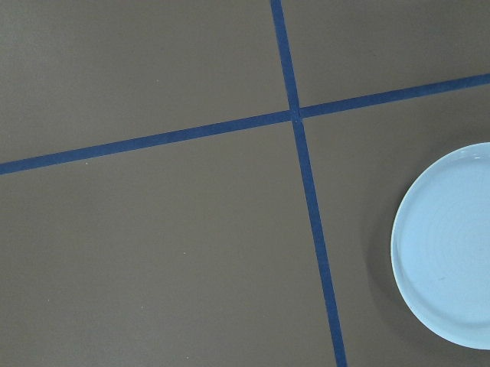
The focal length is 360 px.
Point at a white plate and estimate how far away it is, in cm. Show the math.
Pixel: (441, 227)
Edges: (440, 158), (440, 336)
Size in the image = 336 − 158 = 178 px
Physical size ≈ 16.4 cm
Depth = focal length × physical size / size in the image = 360 × 16.4 / 178 = 33.2 cm
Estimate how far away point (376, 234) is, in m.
0.340
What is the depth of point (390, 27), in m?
0.335
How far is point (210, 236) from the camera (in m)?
0.340
